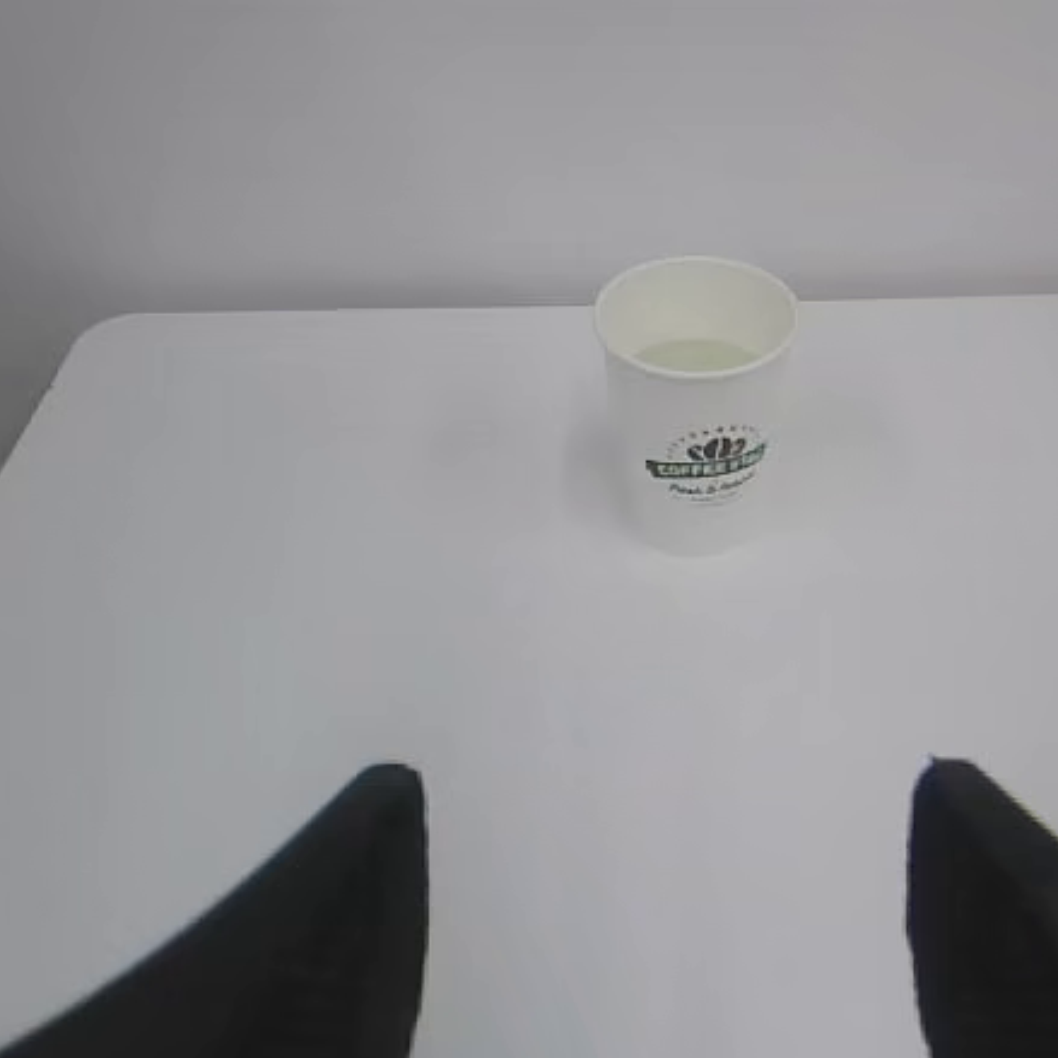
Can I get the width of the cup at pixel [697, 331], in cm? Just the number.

7.1

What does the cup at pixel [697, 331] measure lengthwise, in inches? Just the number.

5.2

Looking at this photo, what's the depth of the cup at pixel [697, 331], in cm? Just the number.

53.5

